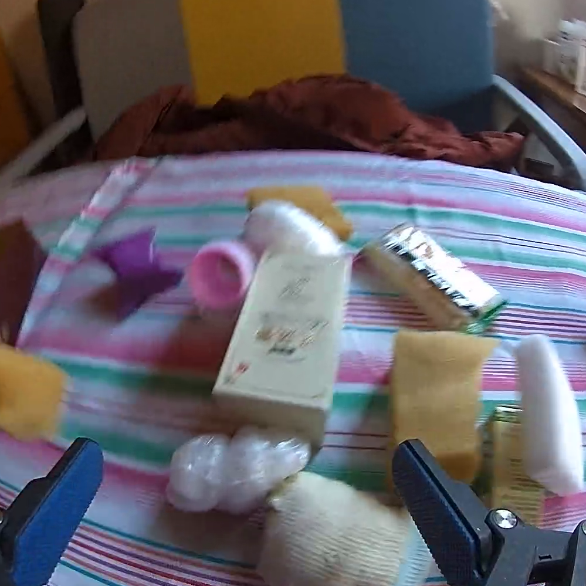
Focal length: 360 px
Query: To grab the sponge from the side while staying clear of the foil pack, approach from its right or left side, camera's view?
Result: left
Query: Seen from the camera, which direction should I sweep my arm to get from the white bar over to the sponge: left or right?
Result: left
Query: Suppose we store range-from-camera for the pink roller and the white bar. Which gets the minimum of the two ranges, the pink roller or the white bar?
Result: the white bar
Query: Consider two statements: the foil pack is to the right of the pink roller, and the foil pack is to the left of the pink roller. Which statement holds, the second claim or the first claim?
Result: the first claim
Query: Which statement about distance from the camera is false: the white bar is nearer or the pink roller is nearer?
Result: the pink roller is nearer
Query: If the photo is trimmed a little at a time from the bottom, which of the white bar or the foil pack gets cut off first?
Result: the white bar
